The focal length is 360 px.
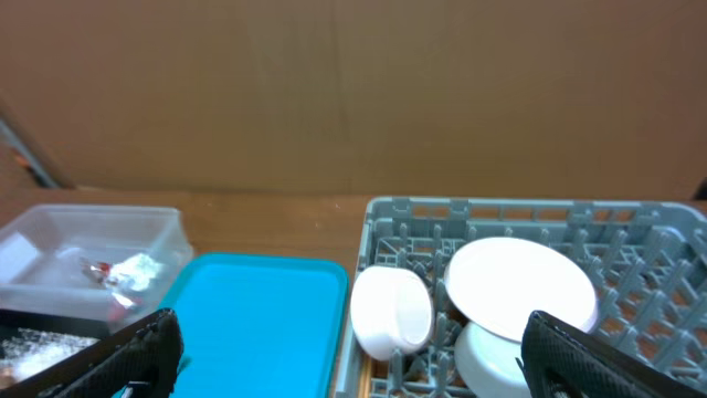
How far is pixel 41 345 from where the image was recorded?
0.556 m

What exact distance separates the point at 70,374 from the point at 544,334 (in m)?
0.098

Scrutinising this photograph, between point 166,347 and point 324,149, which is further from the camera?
point 324,149

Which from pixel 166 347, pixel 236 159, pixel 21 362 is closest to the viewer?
pixel 166 347

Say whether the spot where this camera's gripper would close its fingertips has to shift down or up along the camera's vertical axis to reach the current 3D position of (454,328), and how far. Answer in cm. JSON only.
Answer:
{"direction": "down", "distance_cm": 13.5}

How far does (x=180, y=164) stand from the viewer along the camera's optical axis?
2.685 ft

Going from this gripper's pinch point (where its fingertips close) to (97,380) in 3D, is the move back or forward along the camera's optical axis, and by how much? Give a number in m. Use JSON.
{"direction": "back", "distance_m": 0.030}

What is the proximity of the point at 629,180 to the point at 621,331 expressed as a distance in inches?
13.03

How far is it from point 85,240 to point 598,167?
1.008 m

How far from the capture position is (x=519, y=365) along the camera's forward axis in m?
0.373

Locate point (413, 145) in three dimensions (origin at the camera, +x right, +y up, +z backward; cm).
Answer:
(12.1, 9.9, -68.8)

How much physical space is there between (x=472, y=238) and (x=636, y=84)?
1.161 ft

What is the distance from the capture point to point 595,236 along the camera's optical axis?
0.565 meters

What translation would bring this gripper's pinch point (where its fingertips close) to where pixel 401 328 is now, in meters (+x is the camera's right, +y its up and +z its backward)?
(0.058, -0.115, -0.312)

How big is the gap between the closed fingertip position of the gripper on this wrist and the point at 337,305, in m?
0.483

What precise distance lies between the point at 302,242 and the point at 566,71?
533 mm

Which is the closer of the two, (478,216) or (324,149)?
(478,216)

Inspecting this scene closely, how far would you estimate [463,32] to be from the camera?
1.812ft

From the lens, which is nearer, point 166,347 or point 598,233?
point 166,347

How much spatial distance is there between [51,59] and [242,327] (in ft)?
2.167

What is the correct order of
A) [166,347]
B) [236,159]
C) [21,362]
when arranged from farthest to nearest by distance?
[236,159]
[21,362]
[166,347]

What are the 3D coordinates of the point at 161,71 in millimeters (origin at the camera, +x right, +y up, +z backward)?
(-360, 241, -680)

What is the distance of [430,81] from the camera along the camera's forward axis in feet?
1.994

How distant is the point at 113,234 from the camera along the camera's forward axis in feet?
2.293

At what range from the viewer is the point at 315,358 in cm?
49.5

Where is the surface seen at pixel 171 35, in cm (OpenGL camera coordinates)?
(-31.8, 28.7, -63.2)

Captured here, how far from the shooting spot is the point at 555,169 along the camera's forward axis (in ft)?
2.200
